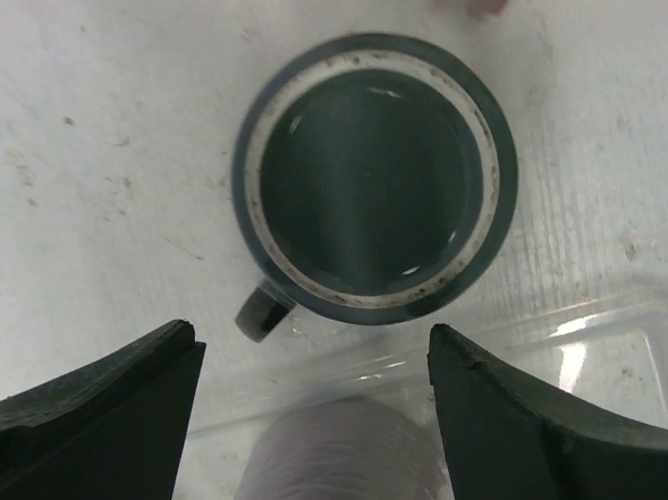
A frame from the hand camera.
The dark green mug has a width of 8 cm.
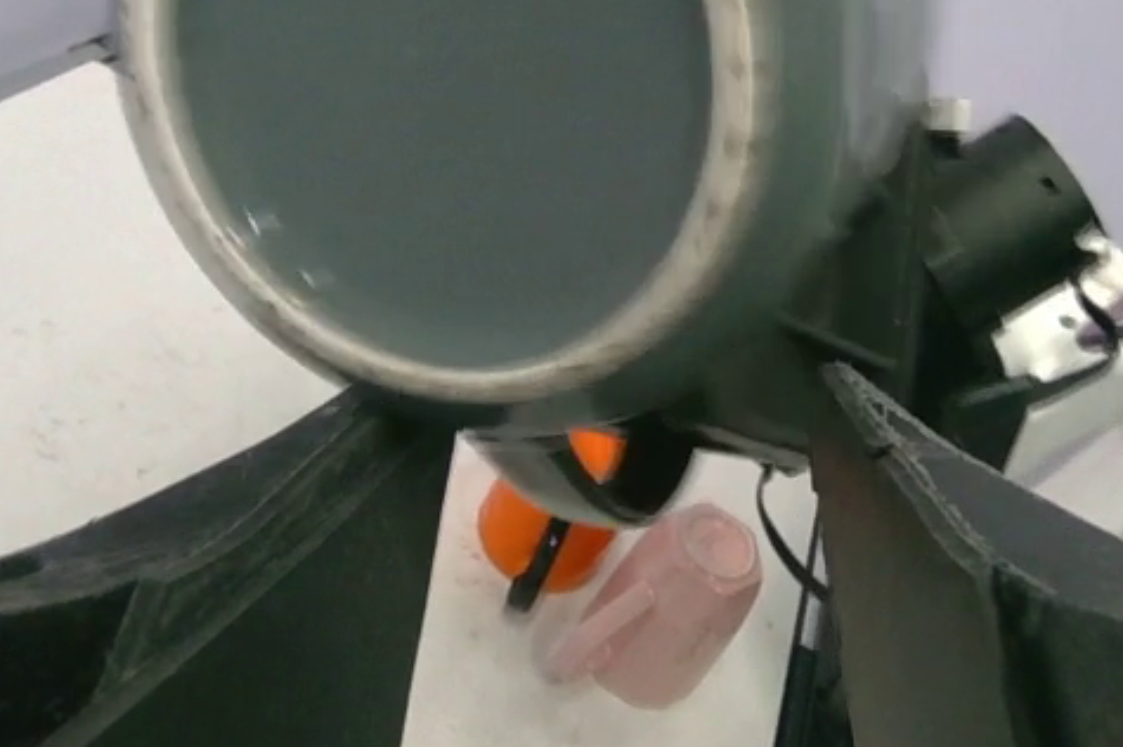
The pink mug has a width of 8 cm.
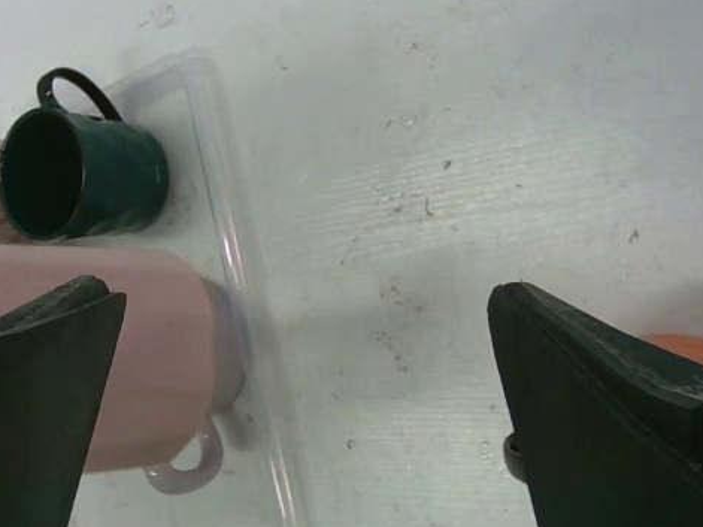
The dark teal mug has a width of 11 cm.
